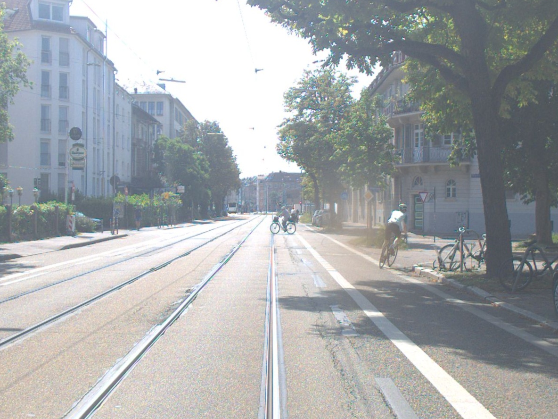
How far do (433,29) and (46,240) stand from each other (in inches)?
902

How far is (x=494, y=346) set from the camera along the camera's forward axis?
8.77 meters

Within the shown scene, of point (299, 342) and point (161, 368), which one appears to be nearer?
point (161, 368)

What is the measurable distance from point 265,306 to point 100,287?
4.52 meters

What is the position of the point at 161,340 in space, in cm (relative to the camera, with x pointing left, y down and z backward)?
(137, 145, -883)

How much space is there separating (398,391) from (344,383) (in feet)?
1.72

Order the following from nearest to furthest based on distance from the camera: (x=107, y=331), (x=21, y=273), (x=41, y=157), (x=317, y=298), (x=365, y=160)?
1. (x=107, y=331)
2. (x=317, y=298)
3. (x=21, y=273)
4. (x=365, y=160)
5. (x=41, y=157)

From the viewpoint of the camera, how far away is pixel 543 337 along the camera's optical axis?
9572 mm

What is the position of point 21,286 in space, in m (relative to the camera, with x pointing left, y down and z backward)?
(5.18, 1.47, -15.26)

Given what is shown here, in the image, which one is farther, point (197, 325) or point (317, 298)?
point (317, 298)

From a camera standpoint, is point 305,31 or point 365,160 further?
point 365,160

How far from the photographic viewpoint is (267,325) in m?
10.2

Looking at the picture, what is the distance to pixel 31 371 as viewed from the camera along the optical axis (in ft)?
22.9

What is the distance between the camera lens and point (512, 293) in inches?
546

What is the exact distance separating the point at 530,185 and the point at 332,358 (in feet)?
91.0

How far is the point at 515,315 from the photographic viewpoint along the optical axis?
1168 centimetres

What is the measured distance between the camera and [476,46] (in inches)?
634

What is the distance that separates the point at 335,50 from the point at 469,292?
7.88 metres

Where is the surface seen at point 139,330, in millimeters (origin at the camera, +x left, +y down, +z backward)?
(1747, 1441, -9493)

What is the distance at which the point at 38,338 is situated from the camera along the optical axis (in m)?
8.79

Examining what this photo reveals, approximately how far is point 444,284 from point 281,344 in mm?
8804

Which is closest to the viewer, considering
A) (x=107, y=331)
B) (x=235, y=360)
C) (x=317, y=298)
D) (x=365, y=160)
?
(x=235, y=360)

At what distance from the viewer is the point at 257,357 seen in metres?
7.89
